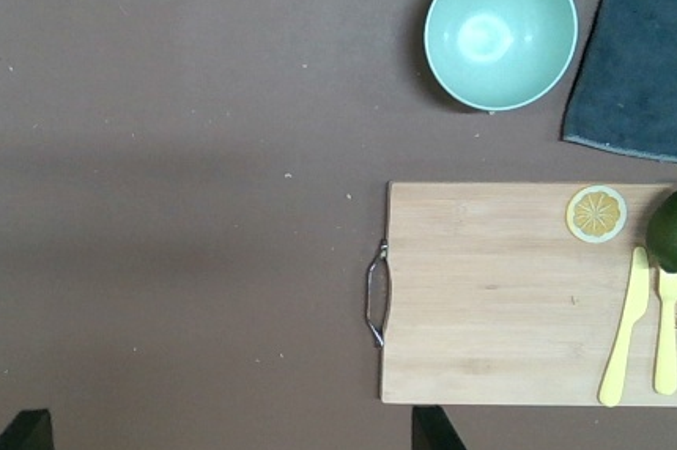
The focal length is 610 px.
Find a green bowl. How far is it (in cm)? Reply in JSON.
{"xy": [503, 19], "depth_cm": 56.4}
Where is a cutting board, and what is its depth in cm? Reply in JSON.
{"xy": [503, 315], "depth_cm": 61.9}
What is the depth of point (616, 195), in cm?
59.2
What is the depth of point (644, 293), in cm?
61.0
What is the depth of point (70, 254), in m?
0.629
